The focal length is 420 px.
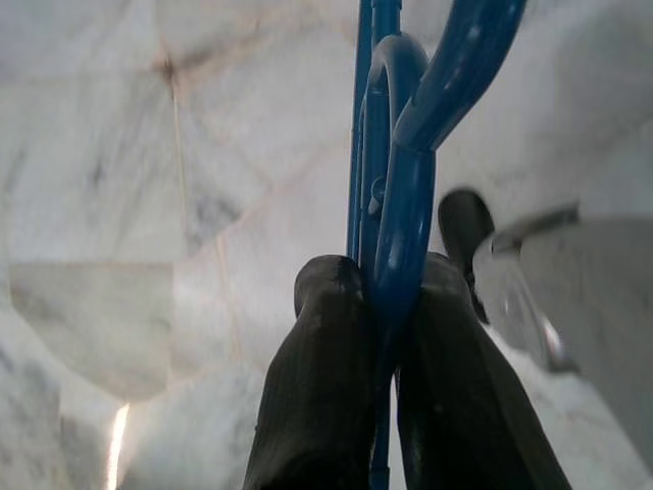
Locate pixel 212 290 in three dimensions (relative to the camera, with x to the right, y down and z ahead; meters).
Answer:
(-0.200, 0.071, 0.685)

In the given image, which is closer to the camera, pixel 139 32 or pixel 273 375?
pixel 273 375

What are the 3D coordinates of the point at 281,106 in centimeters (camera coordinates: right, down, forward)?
(-7.8, -21.0, 61.5)

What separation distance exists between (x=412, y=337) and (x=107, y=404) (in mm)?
870

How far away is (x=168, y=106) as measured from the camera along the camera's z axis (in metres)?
0.652

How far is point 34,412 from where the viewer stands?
812 millimetres

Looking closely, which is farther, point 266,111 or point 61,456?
point 61,456

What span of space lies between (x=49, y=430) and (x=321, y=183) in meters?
0.738

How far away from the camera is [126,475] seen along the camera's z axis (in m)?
0.790

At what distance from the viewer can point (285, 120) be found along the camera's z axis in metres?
0.617

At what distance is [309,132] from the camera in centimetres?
61.2

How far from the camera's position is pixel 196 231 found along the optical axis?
26.59 inches

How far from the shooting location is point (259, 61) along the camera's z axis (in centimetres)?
61.1

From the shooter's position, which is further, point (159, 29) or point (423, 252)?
point (159, 29)

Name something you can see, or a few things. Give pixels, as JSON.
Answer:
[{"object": "blue hanger", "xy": [394, 185]}]

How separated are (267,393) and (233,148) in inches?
24.36

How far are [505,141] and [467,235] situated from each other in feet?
0.449

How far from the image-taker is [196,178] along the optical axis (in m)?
0.660
